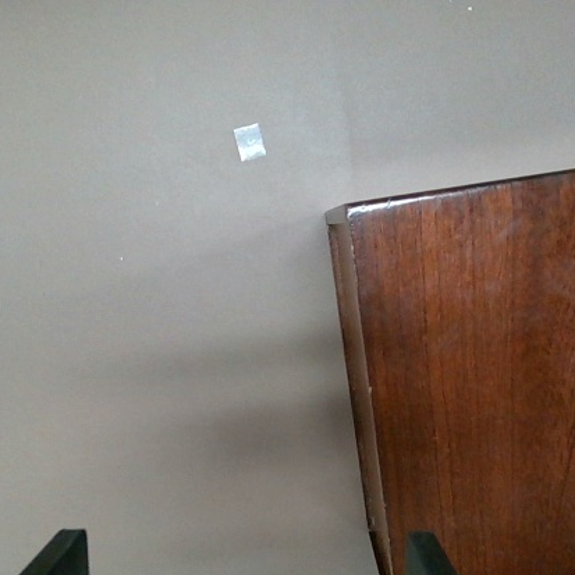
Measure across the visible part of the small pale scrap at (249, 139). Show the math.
Actual size ≈ 3.0 cm
Edges: (246, 127), (254, 160)
Size in the image = √((254 - 246)² + (160 - 127)²) = 34 px
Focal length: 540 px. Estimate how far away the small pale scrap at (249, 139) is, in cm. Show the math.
Depth = focal length · actual size / size in the image = 540 · 3.0 / 34 = 47.6 cm
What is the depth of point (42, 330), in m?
0.541
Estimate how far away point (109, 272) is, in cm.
52.8
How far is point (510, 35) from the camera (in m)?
0.483
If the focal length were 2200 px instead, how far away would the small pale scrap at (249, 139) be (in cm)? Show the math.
Depth = focal length · actual size / size in the image = 2200 · 3.0 / 34 = 194.1 cm
